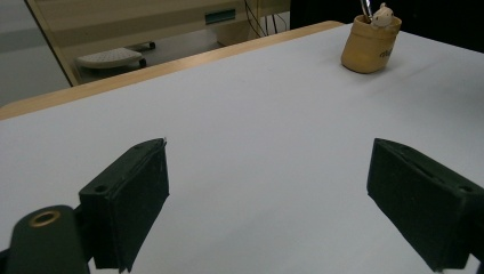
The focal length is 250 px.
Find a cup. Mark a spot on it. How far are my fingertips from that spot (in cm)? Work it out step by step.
Where the fingertips would meet: at (263, 152), depth ≈ 11.4 cm
Cup: at (369, 48), depth ≈ 39.9 cm
Forward = object depth − fingertip depth = 39.9 − 11.4 = 28.5 cm
Right of the fingertips ≈ 19.6 cm
Down from the fingertips ≈ -15.0 cm
Distance = √(forward² + right² + down²) = √(28.5² + 19.6² + (-15.0)²) = 37.7 cm
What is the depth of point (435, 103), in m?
0.354
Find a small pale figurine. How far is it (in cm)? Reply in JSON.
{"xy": [381, 15], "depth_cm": 36.1}
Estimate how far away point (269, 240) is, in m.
0.207
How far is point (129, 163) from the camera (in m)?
0.076
